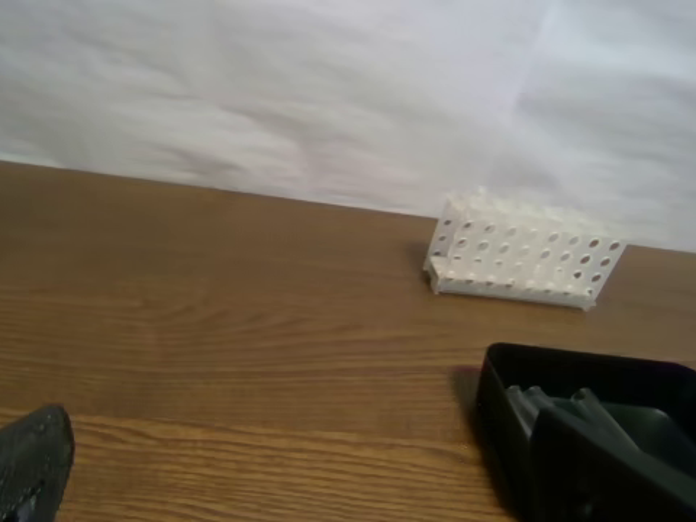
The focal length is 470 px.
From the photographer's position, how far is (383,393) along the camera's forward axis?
35.4 centimetres

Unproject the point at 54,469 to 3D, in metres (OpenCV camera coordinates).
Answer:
(-0.057, 0.041, 0.085)

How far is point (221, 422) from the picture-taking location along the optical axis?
29.8 cm

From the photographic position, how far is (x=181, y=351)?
0.344 m

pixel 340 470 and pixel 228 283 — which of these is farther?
pixel 228 283

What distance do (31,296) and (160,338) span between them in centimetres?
11.9

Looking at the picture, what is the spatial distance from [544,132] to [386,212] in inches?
8.71

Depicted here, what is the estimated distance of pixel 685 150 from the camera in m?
0.658

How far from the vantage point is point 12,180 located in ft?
1.687

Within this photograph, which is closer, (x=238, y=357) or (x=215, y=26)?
(x=238, y=357)

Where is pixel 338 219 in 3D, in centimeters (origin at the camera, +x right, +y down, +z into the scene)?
(-1.4, -5.3, 60.1)

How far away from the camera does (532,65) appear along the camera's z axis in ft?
1.905

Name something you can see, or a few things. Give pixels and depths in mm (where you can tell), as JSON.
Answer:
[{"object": "tray", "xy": [499, 380]}, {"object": "rack", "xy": [522, 254], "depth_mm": 494}, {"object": "white backdrop", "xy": [206, 87], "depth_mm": 547}]

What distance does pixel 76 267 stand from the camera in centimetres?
40.4

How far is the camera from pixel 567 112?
61.4 cm

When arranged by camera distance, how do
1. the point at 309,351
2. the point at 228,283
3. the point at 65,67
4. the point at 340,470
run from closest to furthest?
the point at 340,470 → the point at 309,351 → the point at 228,283 → the point at 65,67

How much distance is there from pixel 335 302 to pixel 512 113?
0.350 metres

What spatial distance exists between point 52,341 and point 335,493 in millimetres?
228
